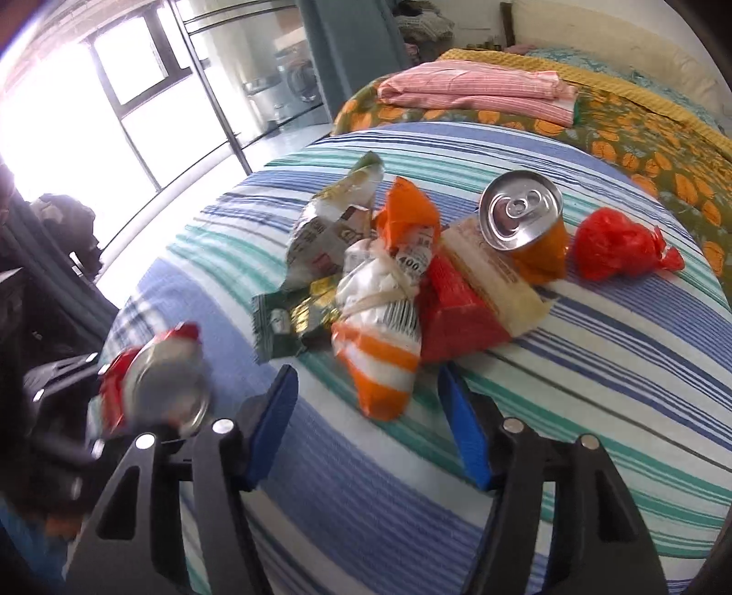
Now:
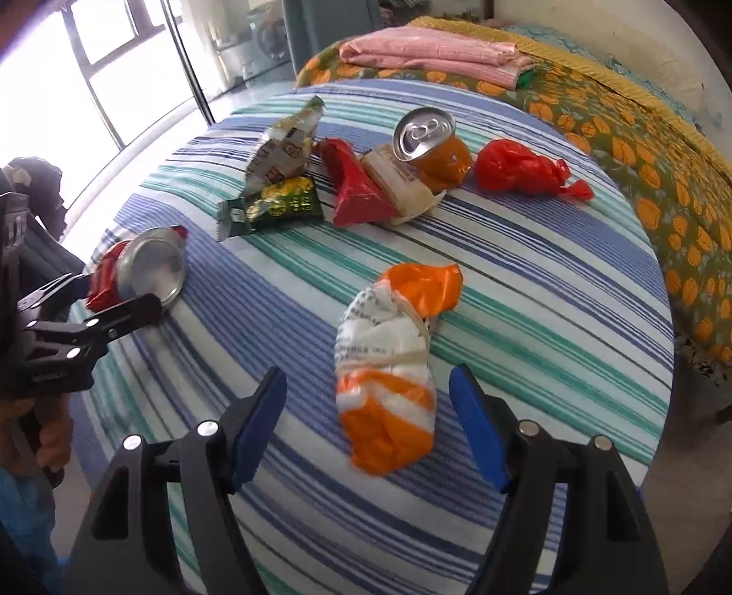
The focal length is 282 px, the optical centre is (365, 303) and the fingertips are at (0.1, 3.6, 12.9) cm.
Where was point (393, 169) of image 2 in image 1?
[488, 262]
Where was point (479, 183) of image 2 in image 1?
[579, 268]
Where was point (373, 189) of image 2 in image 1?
[469, 296]
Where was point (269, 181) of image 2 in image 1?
[318, 272]
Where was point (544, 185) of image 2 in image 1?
[645, 265]
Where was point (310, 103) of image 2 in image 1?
[363, 161]
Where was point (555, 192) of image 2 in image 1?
[651, 269]
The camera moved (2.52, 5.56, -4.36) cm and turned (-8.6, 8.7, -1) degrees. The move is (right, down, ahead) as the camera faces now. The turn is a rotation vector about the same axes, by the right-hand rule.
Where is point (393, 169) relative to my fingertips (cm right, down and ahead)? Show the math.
Same point in image 1: (488, 262)
Lens distortion: too large to triangulate
Depth by eye ≈ 19.2 cm
Right of the camera ≈ 2.1 cm
Down from the camera ≈ -9.9 cm
Offset = (right, down, depth) - fingertips = (2.1, -9.9, 19.2) - (0.1, 3.6, 12.9) = (2.0, -13.5, 6.3) cm
Would the fingertips close on that exact spot? no
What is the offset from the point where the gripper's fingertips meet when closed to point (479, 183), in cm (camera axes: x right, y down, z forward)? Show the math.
Same point in image 1: (579, 268)
Lens distortion: too large to triangulate
Depth by eye ≈ 20.1 cm
Right of the camera ≈ 9.3 cm
Down from the camera ≈ -9.7 cm
Offset = (right, down, depth) - fingertips = (9.3, -9.7, 20.1) - (0.1, 3.6, 12.9) = (9.2, -13.3, 7.2) cm
Would the fingertips close on that exact spot? no
